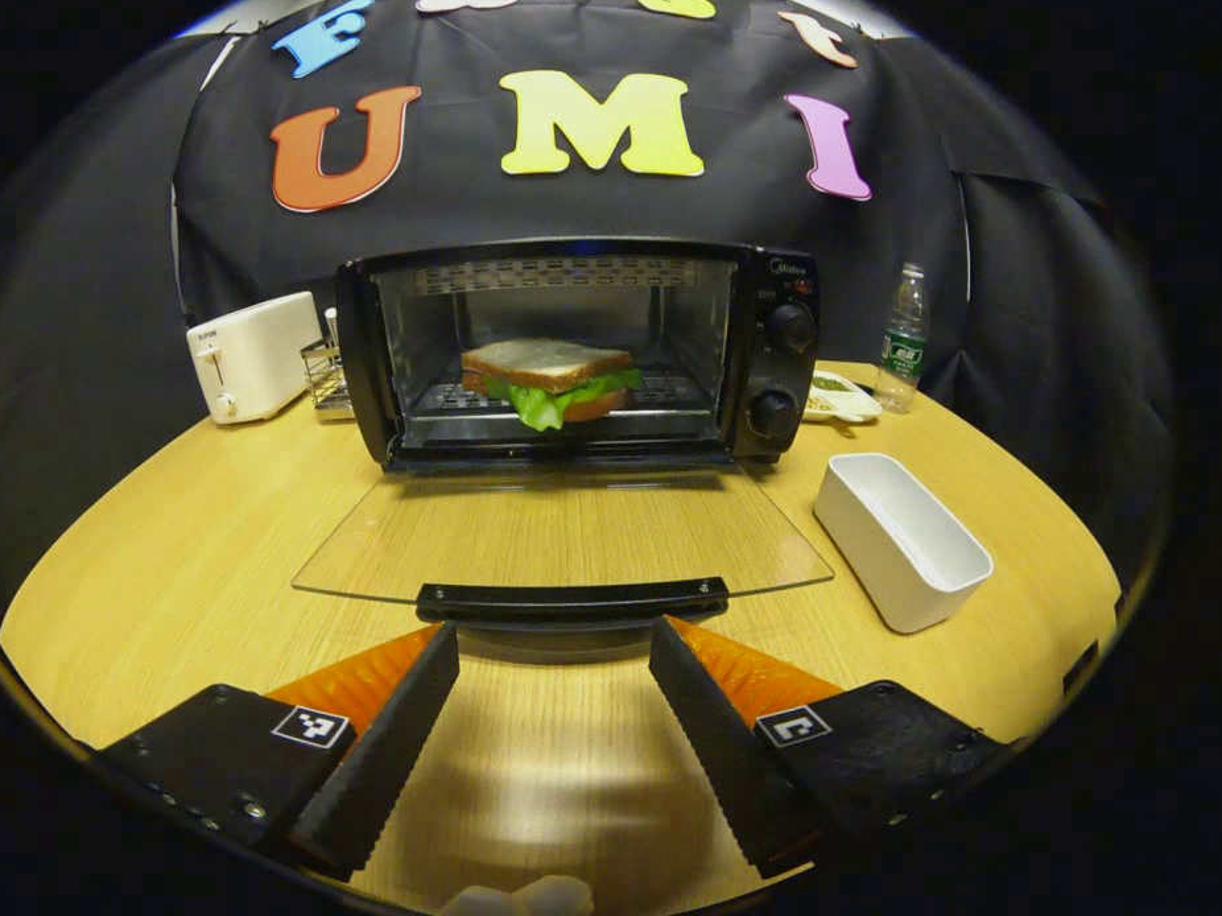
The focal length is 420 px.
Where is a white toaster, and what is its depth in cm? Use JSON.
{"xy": [244, 346], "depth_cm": 37.6}
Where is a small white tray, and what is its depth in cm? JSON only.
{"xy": [890, 544], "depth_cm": 16.3}
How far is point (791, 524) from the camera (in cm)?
24.8
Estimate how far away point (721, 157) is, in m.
0.49
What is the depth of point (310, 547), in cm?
24.5
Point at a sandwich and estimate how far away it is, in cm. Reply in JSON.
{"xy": [561, 383], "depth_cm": 26.7}
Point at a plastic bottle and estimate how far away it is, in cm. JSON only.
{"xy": [908, 326], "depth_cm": 33.4}
